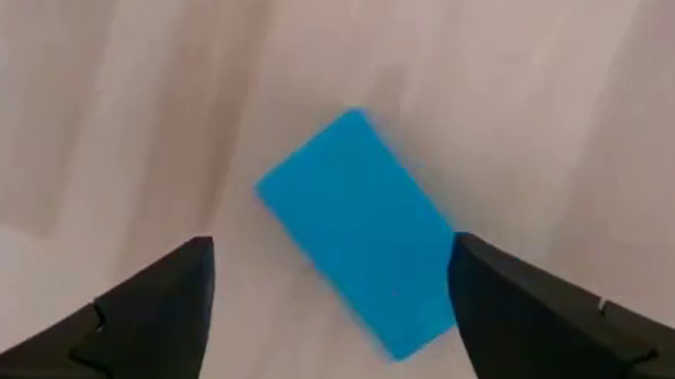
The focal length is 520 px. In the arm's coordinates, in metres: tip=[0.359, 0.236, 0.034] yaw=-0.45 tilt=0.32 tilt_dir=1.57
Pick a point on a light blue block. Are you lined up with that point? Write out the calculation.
Light blue block: at (355, 211)
Spot straight below the gripper: (342, 233)
Gap right in the picture ≈ 0.004 m
Gap up in the picture ≈ 0.006 m
Picture right, in the arm's axes = (cos(yaw), sin(yaw)) = (cos(-0.45), sin(-0.45)) = (0.900, -0.435)
Picture up, in the arm's axes = (-sin(yaw), cos(yaw)) = (0.435, 0.900)
Move = gap right · picture right + gap up · picture up = 0.004 · (0.900, -0.435) + 0.006 · (0.435, 0.900) = (0.006, 0.004) m
Target = tip + move = (0.359, 0.236) + (0.006, 0.004) = (0.365, 0.240) m
Length of the move = √(0.006² + 0.004²) = 0.007 m
Lined up (within 0.02 m)? 0.007 < 0.02, so yes
